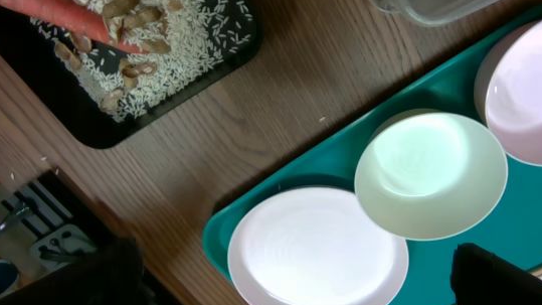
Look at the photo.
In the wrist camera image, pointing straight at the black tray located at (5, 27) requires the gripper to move up.
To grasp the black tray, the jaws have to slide left.
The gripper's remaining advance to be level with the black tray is twenty-one centimetres.
